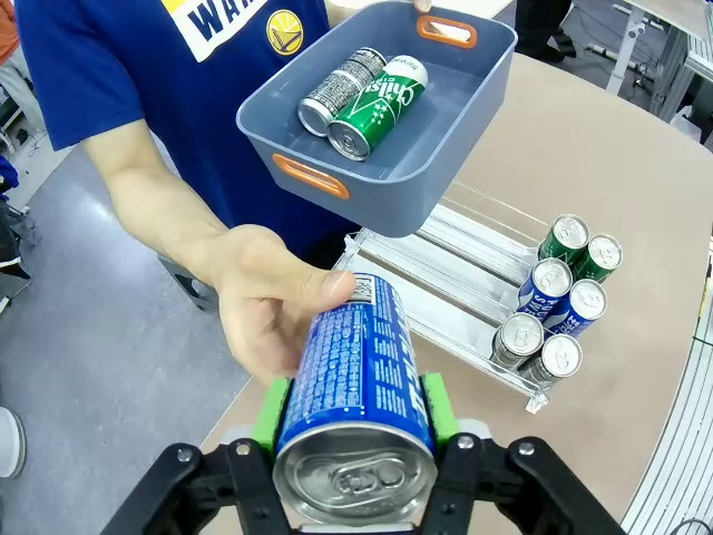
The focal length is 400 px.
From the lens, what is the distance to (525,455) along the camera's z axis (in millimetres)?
95

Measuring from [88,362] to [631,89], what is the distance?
3.464 metres

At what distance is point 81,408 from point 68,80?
1.767m

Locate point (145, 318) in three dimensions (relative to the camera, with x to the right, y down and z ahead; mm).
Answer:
(-981, 220, 1668)

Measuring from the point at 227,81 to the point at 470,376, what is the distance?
50.3 cm

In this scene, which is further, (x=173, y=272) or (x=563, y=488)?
(x=173, y=272)

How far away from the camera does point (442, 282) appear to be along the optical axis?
0.607m

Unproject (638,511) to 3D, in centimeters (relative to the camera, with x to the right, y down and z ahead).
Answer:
(51.4, 44.0, 50.6)

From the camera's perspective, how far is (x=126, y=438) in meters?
1.414

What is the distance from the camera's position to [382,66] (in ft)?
1.388

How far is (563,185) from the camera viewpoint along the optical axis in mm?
658

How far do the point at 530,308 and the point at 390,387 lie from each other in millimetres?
419

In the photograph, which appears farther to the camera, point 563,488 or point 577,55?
point 577,55

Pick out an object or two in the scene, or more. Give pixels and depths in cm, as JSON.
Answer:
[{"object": "blue bin", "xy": [468, 107], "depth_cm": 32.4}, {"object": "blue-and-white can", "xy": [350, 357], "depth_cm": 13.2}]

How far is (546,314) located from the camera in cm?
49.2

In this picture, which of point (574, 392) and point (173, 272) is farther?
point (173, 272)

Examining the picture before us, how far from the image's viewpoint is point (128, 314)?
168.7 centimetres

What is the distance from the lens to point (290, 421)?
0.113m
